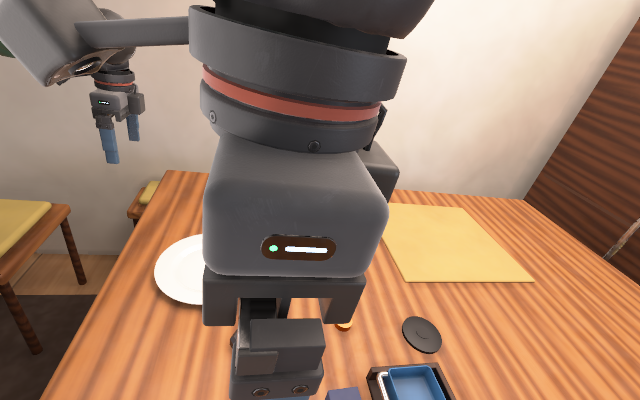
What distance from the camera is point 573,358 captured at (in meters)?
0.785

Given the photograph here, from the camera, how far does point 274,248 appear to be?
73mm

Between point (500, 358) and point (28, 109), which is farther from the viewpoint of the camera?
point (28, 109)

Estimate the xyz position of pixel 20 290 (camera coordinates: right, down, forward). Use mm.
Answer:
(-1457, 440, 1450)

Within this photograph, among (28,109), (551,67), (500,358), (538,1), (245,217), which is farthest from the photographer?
(551,67)

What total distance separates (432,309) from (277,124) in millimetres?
884

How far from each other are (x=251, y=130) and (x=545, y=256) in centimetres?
145.2

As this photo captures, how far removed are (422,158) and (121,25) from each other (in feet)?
5.853

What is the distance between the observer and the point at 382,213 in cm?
7.6

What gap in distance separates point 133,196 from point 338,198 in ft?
5.855

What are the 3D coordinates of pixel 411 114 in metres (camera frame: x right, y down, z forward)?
(0.485, -0.453, 1.579)

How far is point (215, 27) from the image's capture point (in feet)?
0.240

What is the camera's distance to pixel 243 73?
7.5 centimetres

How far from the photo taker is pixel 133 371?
56.2 cm

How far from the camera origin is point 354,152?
10.0 centimetres

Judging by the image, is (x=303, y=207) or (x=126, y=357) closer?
(x=303, y=207)

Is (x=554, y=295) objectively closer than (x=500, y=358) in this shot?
No

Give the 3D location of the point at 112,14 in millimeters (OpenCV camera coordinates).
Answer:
(-353, -316, 507)

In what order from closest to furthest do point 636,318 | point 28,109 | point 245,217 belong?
point 245,217 < point 636,318 < point 28,109

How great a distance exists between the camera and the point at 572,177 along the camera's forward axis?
1.616 metres

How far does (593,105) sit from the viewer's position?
154.1 cm

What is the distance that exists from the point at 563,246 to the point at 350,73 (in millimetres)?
1608

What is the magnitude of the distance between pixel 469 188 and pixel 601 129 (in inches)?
26.81
